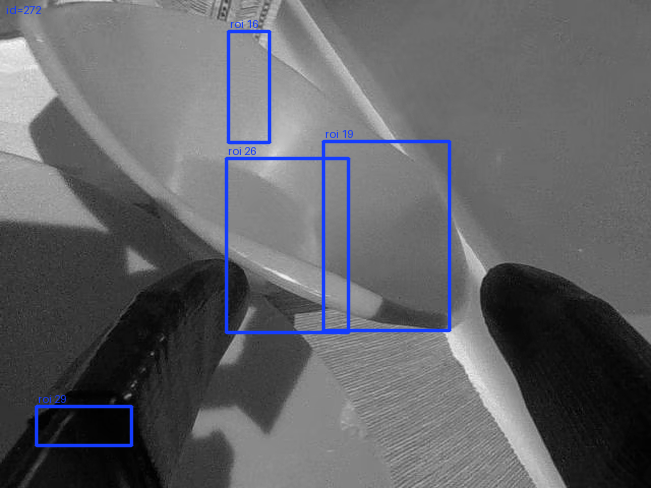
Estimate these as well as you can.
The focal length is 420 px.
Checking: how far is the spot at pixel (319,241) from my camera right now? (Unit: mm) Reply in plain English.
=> The spot at pixel (319,241) is at a depth of 241 mm.
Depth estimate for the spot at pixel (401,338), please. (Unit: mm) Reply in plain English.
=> The spot at pixel (401,338) appears at a camera distance of 240 mm.
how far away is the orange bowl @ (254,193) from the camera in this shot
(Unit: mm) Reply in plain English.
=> The range from the camera to the orange bowl @ (254,193) is 239 mm.
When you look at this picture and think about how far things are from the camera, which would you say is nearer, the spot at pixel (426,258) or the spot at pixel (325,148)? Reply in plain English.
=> Depth-wise, of the spot at pixel (426,258) and the spot at pixel (325,148), the nearer is the spot at pixel (426,258).
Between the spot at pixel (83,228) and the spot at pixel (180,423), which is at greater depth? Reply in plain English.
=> Of the spot at pixel (83,228) and the spot at pixel (180,423), the one sitting further away is the spot at pixel (83,228).
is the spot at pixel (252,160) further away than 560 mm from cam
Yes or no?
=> No.
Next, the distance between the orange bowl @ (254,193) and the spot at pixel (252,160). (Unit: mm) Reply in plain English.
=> A straight line from the orange bowl @ (254,193) to the spot at pixel (252,160) would be 23 mm long.
